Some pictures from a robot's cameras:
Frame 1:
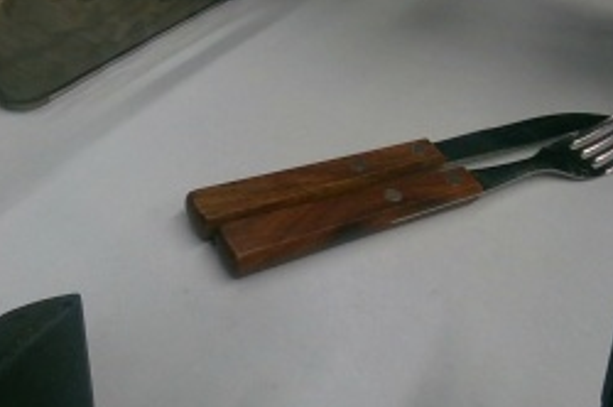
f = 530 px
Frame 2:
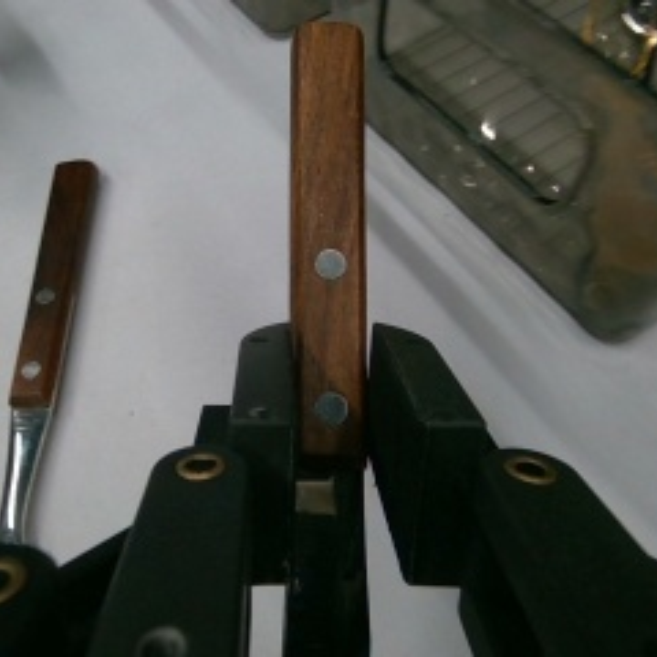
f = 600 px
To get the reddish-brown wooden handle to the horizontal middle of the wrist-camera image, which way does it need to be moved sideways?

right

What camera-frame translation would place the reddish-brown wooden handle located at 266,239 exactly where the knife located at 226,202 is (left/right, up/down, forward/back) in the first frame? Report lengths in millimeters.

left: 13 mm; up: 12 mm; forward: 6 mm

